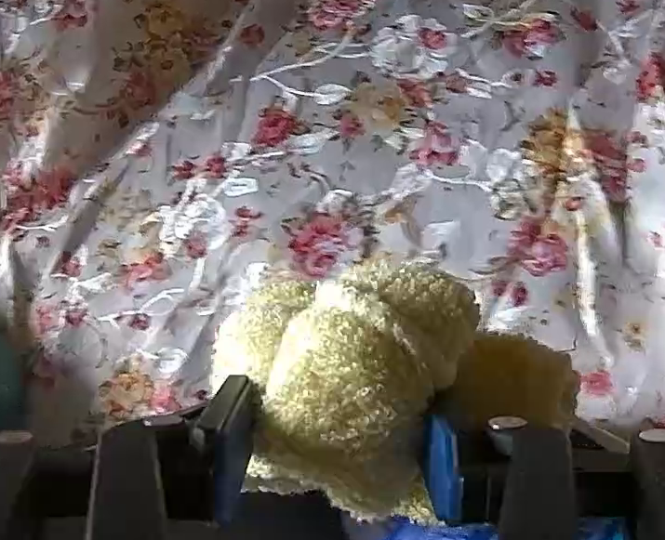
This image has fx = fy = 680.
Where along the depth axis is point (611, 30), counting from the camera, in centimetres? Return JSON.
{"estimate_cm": 28.6}
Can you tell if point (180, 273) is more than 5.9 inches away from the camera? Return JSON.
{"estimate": true}
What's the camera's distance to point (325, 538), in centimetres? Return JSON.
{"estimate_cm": 23.2}
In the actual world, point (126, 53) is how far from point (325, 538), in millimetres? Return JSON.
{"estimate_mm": 283}
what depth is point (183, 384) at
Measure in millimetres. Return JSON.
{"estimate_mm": 299}
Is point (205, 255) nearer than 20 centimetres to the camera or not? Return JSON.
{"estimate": false}
